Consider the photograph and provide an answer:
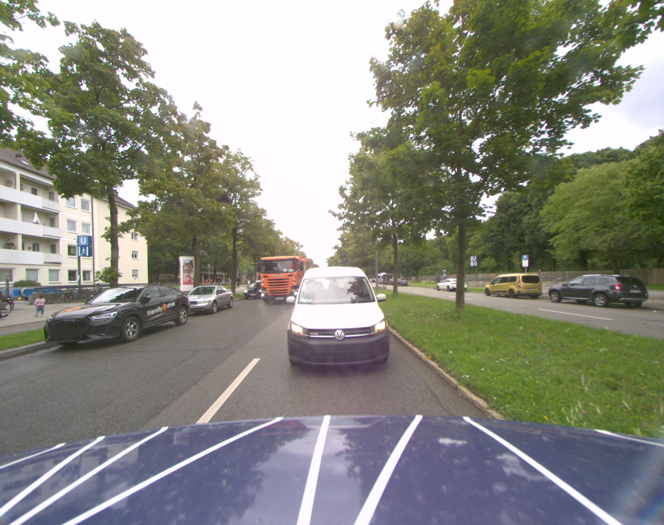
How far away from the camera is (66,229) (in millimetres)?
30737

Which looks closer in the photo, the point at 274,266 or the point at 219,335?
the point at 219,335

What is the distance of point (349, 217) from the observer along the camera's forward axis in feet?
54.8

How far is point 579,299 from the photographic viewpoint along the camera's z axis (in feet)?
49.3

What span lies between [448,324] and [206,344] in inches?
268

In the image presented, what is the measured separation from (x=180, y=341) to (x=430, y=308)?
9.34m

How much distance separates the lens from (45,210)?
28.4 m

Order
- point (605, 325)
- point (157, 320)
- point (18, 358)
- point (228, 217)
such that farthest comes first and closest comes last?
point (228, 217) > point (605, 325) > point (157, 320) > point (18, 358)

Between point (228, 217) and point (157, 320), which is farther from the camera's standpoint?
point (228, 217)

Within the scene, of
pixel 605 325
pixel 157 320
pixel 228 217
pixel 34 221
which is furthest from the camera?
pixel 34 221

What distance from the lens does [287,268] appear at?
56.0 feet

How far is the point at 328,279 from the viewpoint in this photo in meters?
5.91

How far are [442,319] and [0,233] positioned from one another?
3886 centimetres

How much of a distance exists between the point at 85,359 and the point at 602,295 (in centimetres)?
2106

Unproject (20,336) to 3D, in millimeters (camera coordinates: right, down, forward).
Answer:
(-9790, 2332, 8202)

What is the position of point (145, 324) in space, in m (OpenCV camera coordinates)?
(-5.47, 1.82, 7.75)

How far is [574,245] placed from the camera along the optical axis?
1181 inches

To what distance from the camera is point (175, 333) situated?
8.87m

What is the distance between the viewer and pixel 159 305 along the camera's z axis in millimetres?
8521

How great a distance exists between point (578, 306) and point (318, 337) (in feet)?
57.4

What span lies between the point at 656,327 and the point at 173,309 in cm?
1570

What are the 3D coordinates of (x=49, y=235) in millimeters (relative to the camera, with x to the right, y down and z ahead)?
(-30204, -2812, 28691)

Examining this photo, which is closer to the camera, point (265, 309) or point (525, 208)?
point (265, 309)
